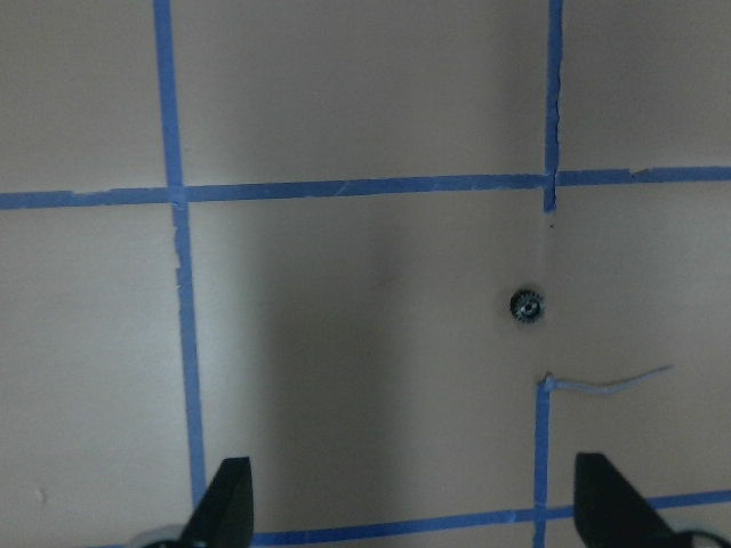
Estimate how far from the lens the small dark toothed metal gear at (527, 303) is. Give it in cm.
Estimated at 36.0 centimeters.
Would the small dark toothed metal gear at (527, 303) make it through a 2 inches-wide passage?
Yes
